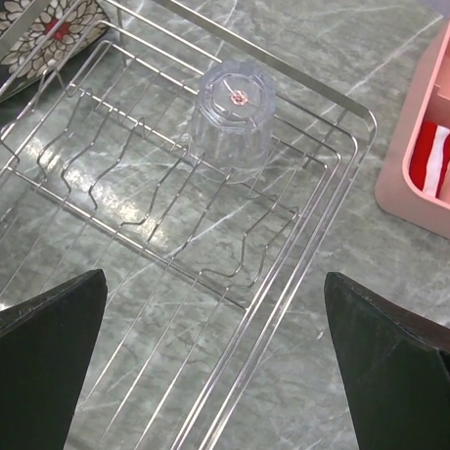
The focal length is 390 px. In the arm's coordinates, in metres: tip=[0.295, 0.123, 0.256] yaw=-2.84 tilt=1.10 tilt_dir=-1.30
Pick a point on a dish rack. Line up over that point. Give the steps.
Dish rack: at (64, 188)
Where the gripper would land: (209, 305)
Offset right in the image ≈ -0.154 m
Offset up in the image ≈ 0.120 m
Image right, in the arm's axes = (cos(yaw), sin(yaw)) = (cos(-2.84), sin(-2.84)) = (-0.955, -0.297)
Image up, in the arm's axes = (-sin(yaw), cos(yaw)) = (0.297, -0.955)
Move = offset right · image right + offset up · image up = -0.154 · (-0.955, -0.297) + 0.120 · (0.297, -0.955) = (0.183, -0.069) m
Target = tip + move = (0.295, 0.123) + (0.183, -0.069) = (0.478, 0.054) m
Length of the move = √(0.183² + (-0.069)²) = 0.196 m
Lined up to begin with (within 0.02 m)? 0.196 ≥ 0.02, so no
